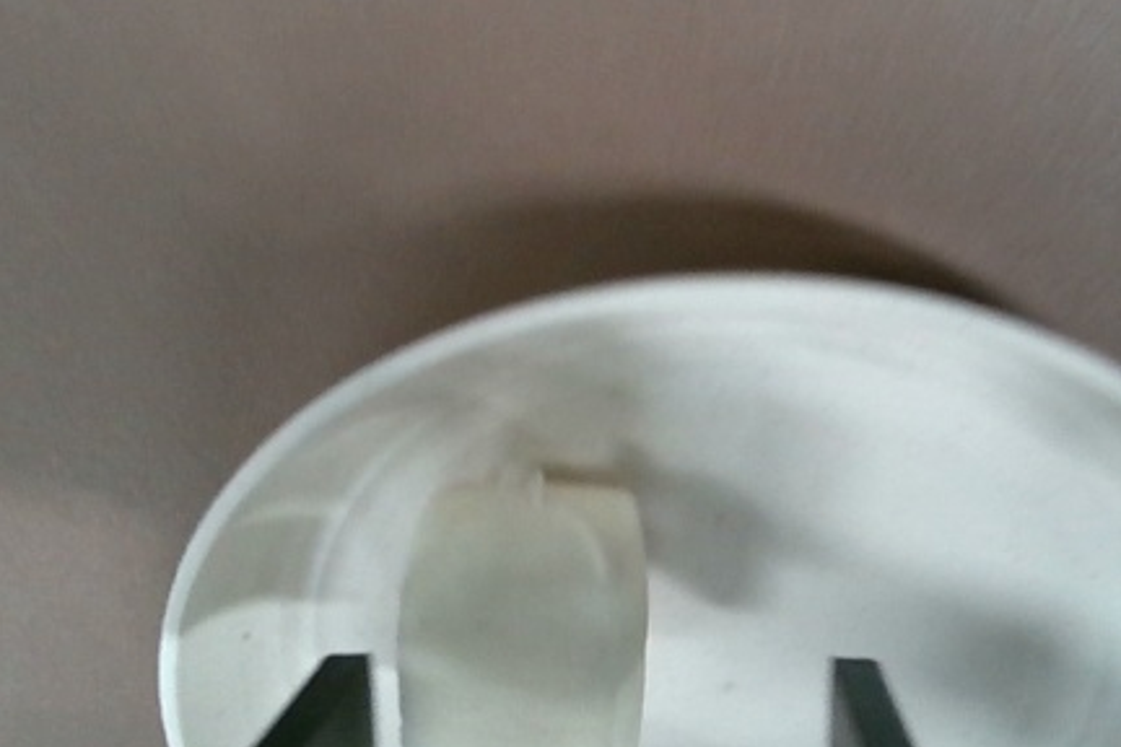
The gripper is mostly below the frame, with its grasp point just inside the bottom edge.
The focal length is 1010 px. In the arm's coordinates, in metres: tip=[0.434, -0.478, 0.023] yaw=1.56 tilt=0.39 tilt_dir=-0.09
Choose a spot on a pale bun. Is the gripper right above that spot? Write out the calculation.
Pale bun: pixel (520, 670)
Where the gripper would land: (598, 736)
Error right in the image ≈ -0.009 m
Error up in the image ≈ 0.022 m
Image right, in the arm's axes = (cos(yaw), sin(yaw)) = (cos(1.56), sin(1.56)) = (0.011, 1.000)
Image up, in the arm's axes = (-sin(yaw), cos(yaw)) = (-1.000, 0.011)
Move = error right * image right + error up * image up = -0.009 * (0.011, 1.000) + 0.022 * (-1.000, 0.011) = (-0.022, -0.009) m
Goal = tip + move = (0.434, -0.478) + (-0.022, -0.009) = (0.412, -0.487) m
Length of the move = sqrt((-0.022)^2 + (-0.009)^2) = 0.024 m
Lined up (within 0.02 m)? 0.024 >= 0.02, so no
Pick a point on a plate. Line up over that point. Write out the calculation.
Plate: pixel (992, 527)
Where the gripper would land: (598, 736)
Error right in the image ≈ 0.068 m
Error up in the image ≈ 0.025 m
Image right, in the arm's axes = (cos(yaw), sin(yaw)) = (cos(1.56), sin(1.56)) = (0.011, 1.000)
Image up, in the arm's axes = (-sin(yaw), cos(yaw)) = (-1.000, 0.011)
Move = error right * image right + error up * image up = 0.068 * (0.011, 1.000) + 0.025 * (-1.000, 0.011) = (-0.024, 0.068) m
Goal = tip + move = (0.434, -0.478) + (-0.024, 0.068) = (0.410, -0.410) m
Length of the move = sqrt((-0.024)^2 + 0.068^2) = 0.072 m
Already lined up (within 0.02 m)? 0.072 >= 0.02, so no
